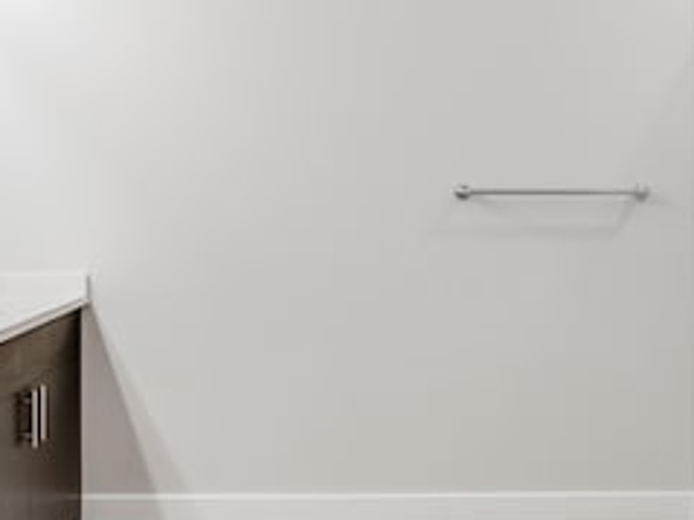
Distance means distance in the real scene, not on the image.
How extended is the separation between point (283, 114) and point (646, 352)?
54.9 inches

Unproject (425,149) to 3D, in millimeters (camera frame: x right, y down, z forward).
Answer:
(249, -354, 3438)

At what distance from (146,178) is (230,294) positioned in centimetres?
45

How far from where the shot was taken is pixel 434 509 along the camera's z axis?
11.4 feet

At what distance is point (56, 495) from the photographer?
3153mm

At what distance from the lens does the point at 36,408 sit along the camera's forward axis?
9.39 ft

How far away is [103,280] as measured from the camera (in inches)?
135

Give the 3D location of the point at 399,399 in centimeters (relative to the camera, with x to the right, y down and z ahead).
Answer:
(17, 44, 348)

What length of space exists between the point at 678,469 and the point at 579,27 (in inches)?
57.3

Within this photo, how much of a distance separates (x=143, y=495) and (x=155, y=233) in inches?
32.9

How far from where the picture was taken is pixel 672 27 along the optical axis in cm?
344

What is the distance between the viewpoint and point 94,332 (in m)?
3.43

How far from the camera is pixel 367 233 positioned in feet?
11.3

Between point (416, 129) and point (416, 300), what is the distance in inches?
21.6

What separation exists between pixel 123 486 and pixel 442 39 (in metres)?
1.75

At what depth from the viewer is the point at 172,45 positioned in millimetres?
3385

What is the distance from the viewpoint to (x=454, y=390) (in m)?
3.48

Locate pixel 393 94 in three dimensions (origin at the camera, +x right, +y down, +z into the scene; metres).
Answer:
(0.15, -0.53, 3.42)
